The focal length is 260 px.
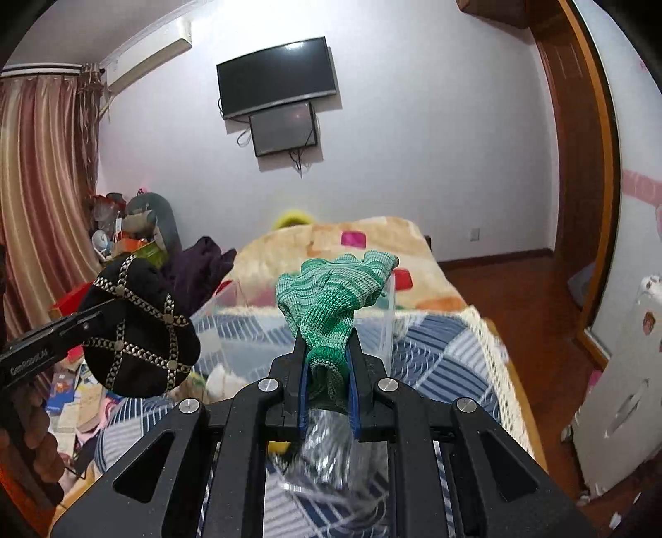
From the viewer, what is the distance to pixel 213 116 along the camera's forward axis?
135.0 cm

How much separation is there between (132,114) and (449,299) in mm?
2374

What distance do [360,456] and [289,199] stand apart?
5.178 feet

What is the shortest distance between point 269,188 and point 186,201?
642 millimetres

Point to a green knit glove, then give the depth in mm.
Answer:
[335, 294], 119 mm

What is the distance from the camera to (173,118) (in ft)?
4.40

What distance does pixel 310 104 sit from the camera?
1270 mm

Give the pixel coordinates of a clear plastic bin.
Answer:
(372,327)

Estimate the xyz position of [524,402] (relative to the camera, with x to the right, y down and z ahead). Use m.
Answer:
(0.221, 0.140, 0.189)

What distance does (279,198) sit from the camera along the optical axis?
159.3 centimetres

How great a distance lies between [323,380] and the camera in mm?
97

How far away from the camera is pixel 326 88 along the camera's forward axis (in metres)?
1.22

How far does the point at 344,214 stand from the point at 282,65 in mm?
1071

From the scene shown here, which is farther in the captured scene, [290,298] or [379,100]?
[379,100]

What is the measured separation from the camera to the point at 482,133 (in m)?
1.29

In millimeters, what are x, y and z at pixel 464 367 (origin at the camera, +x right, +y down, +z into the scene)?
(156, 103, 241)

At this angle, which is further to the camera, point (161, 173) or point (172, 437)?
point (161, 173)

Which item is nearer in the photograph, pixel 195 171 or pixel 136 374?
pixel 136 374

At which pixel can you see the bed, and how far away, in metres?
(435, 344), 0.290 metres

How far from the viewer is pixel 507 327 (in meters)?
1.09
